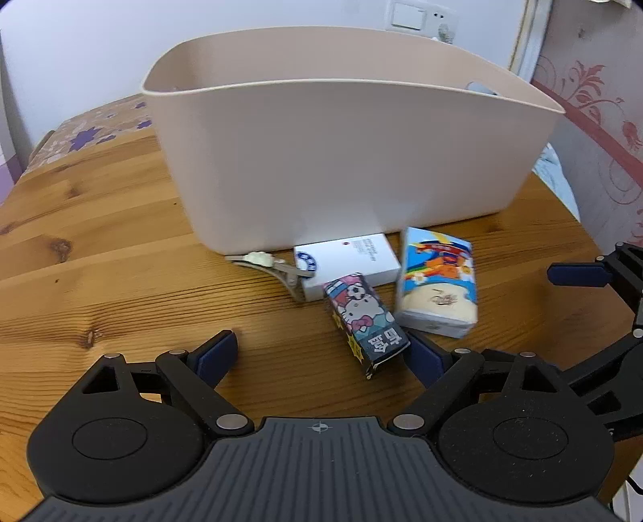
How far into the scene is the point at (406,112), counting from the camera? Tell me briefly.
Estimated at 0.120 m.
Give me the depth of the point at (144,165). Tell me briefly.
It's about 0.267 m away.
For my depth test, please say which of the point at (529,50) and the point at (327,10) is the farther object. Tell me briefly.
It would be the point at (529,50).
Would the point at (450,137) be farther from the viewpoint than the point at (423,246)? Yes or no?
No
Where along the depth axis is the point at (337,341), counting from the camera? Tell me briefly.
About 0.165 m.
